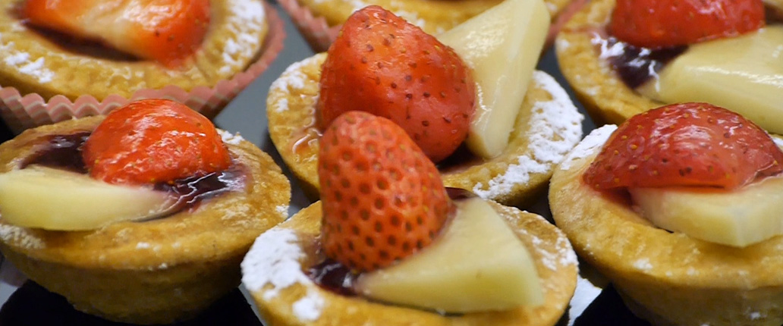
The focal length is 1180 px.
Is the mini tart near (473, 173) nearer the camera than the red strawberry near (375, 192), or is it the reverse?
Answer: red strawberry
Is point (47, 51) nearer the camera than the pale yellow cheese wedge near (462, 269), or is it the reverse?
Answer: pale yellow cheese wedge near (462, 269)
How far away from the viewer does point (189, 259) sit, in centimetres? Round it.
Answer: 23
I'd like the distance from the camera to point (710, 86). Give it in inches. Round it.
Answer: 11
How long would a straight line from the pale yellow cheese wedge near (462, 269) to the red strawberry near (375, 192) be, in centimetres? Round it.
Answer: 2
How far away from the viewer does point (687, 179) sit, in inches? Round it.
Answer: 9
